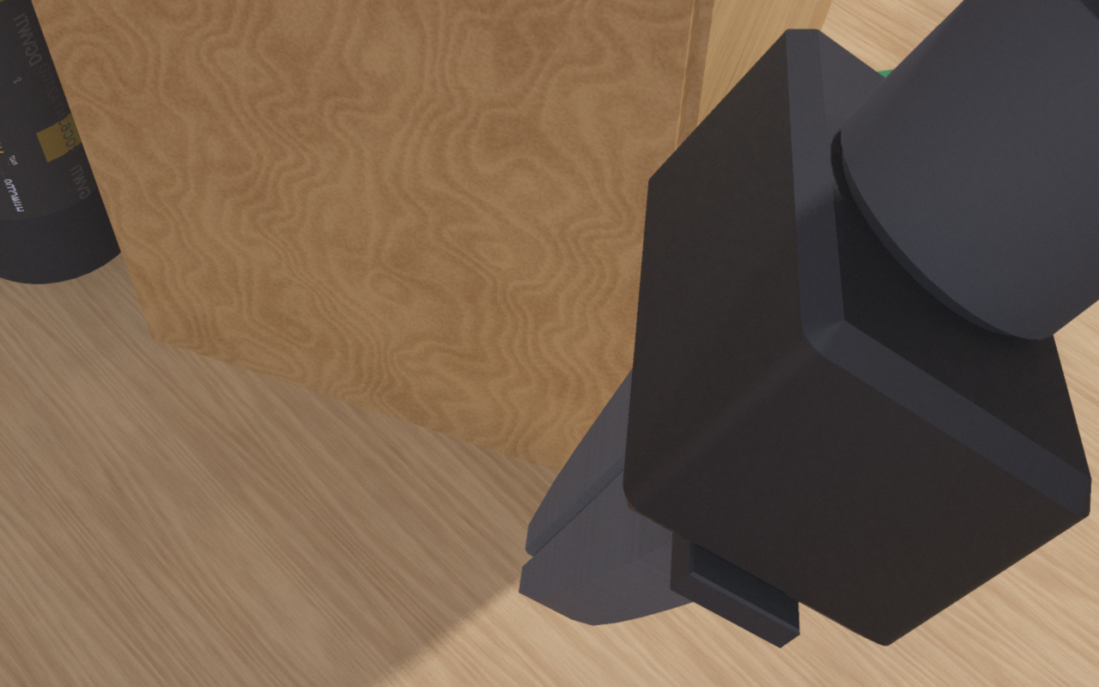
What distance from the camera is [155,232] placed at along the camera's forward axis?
0.500 m

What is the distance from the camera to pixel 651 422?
22.0 centimetres

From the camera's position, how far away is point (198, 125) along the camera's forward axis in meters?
0.443

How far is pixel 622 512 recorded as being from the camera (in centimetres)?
26.4

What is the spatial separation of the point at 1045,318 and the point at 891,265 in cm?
2.5

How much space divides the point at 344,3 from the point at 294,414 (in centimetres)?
20.9

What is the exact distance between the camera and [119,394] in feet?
1.791

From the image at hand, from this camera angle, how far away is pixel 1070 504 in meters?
0.206

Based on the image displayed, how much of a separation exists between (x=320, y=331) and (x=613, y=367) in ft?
0.386

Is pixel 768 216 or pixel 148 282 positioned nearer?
pixel 768 216

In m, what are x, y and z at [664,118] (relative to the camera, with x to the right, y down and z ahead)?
(0.031, -0.060, 0.367)

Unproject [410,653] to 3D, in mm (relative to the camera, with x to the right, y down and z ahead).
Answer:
(-48, 108, 482)

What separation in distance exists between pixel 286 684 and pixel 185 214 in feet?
0.549

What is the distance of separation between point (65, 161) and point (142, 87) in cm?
11.4

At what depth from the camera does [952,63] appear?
0.669 feet

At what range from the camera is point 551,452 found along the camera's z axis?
0.519 metres

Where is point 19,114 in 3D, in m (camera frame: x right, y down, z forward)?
(-0.195, -0.084, 0.508)

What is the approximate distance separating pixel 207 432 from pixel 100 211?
0.351ft

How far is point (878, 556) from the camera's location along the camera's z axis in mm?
217

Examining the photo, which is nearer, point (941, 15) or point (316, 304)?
point (316, 304)

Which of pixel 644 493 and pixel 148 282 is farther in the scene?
pixel 148 282

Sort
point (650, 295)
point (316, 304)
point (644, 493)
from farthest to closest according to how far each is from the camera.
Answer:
point (316, 304) → point (650, 295) → point (644, 493)

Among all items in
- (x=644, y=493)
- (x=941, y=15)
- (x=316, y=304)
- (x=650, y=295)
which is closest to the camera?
(x=644, y=493)
